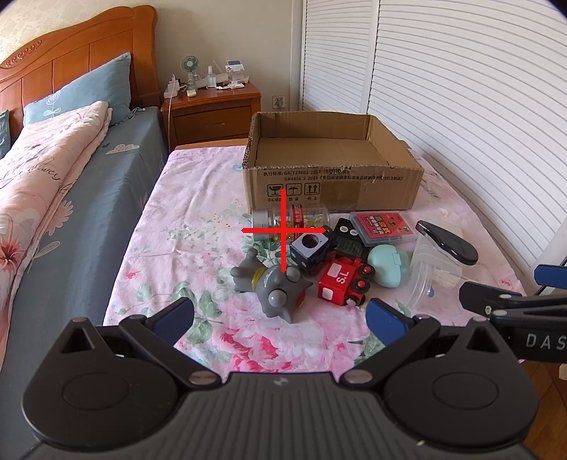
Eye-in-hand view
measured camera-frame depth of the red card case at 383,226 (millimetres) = 331
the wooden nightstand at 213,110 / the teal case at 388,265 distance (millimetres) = 1116
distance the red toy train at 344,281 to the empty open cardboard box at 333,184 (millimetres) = 141
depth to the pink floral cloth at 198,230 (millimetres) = 347
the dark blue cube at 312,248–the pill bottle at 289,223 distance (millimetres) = 55
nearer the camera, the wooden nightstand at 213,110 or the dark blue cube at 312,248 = dark blue cube
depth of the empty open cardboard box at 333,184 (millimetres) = 339
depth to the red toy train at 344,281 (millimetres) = 257
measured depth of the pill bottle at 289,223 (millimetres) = 306
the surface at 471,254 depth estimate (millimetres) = 241
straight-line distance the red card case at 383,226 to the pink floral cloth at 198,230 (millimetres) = 247
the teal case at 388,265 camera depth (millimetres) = 279
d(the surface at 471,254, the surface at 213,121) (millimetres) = 1188
